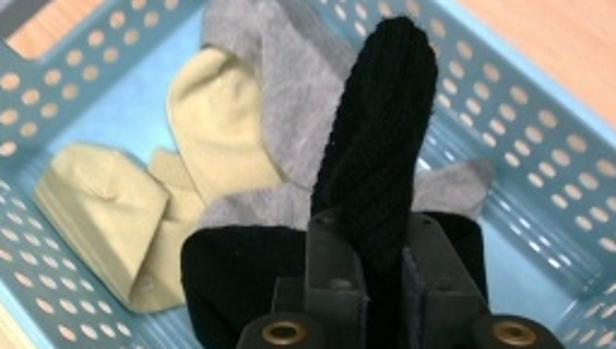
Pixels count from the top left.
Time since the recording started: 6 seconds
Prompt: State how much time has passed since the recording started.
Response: 6 seconds

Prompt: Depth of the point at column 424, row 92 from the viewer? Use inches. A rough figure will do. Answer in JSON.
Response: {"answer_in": 4}

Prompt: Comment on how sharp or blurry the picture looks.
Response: The picture is somewhat soft and low in resolution, but the main objects are still easy to make out.

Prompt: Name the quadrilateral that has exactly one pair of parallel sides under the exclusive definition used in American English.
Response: That quadrilateral is called a trapezoid.

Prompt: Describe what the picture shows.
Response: A black gripper holds a piece of black knit fabric above a light blue perforated basket containing grey, pale yellow and black sock-like items.

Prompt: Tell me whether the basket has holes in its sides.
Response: Yes, the basket's sides are covered in holes.

